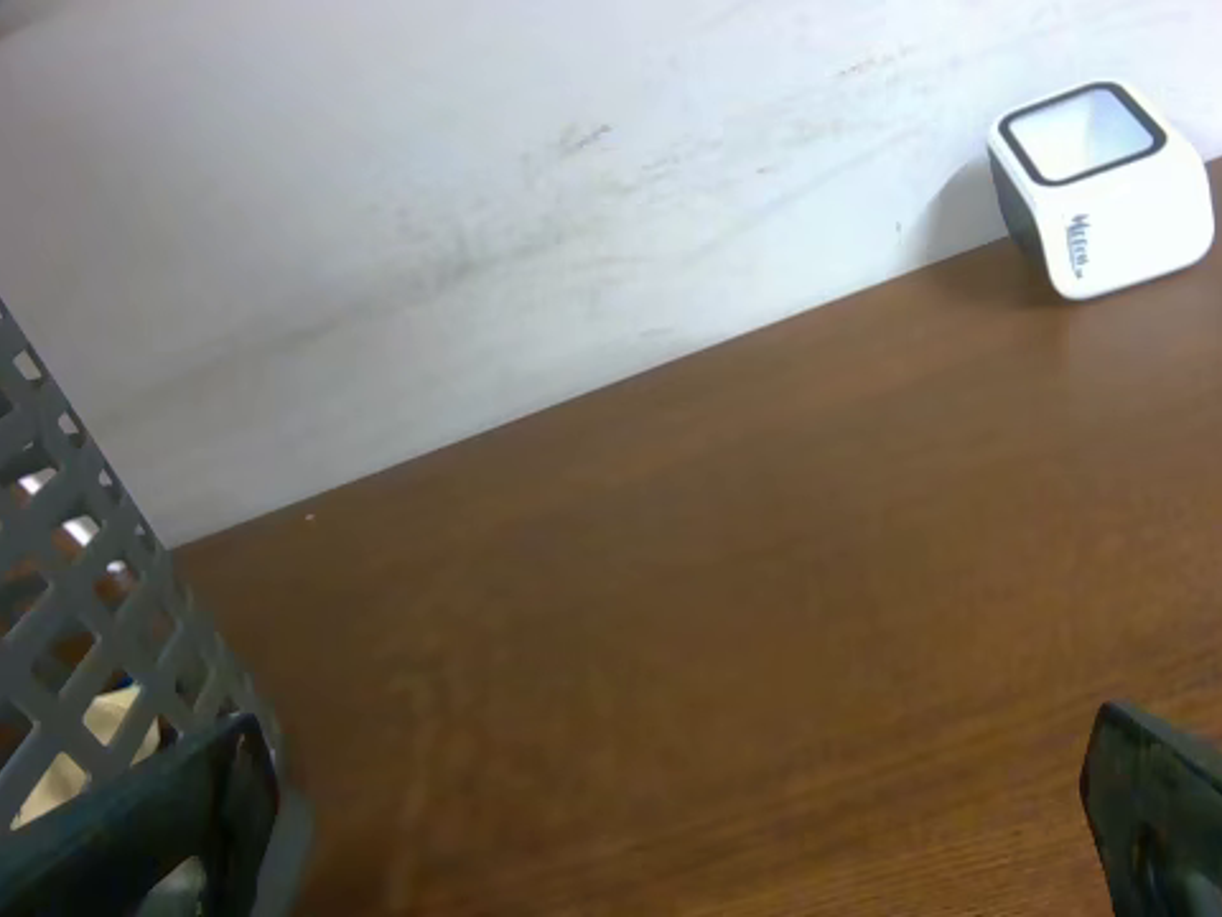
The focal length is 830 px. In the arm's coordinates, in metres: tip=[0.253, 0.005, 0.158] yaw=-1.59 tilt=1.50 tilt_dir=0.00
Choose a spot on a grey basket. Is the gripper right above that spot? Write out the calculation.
Grey basket: at (34, 615)
Where the gripper would land: below the picture
Gap right in the picture ≈ -0.205 m
Gap up in the picture ≈ 0.118 m
Picture right, in the arm's axes = (cos(yaw), sin(yaw)) = (cos(-1.59), sin(-1.59)) = (-0.019, -1.000)
Picture up, in the arm's axes = (-sin(yaw), cos(yaw)) = (1.000, -0.019)
Move = gap right × picture right + gap up × picture up = -0.205 × (-0.019, -1.000) + 0.118 × (1.000, -0.019) = (0.122, 0.203) m
Goal = tip + move = (0.253, 0.005) + (0.122, 0.203) = (0.375, 0.208) m
Length of the move = √(0.122² + 0.203²) = 0.237 m
Lined up (within 0.02 m)? 0.237 ≥ 0.02, so no
